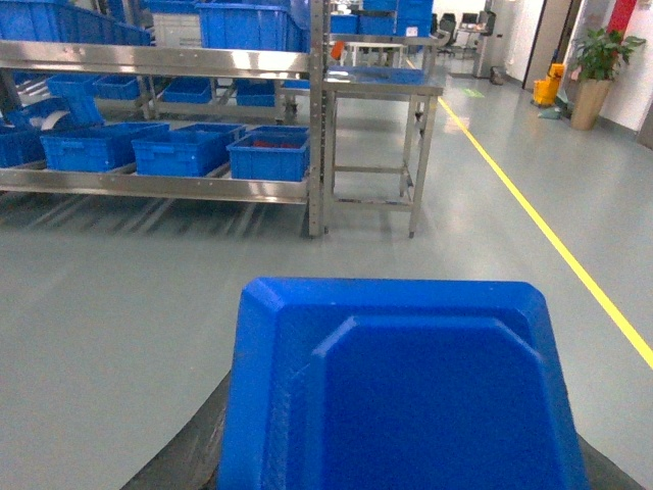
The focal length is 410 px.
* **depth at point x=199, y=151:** 195 cm
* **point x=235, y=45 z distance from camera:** 163 cm
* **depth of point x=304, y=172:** 208 cm
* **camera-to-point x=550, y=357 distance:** 6 cm
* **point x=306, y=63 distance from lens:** 165 cm
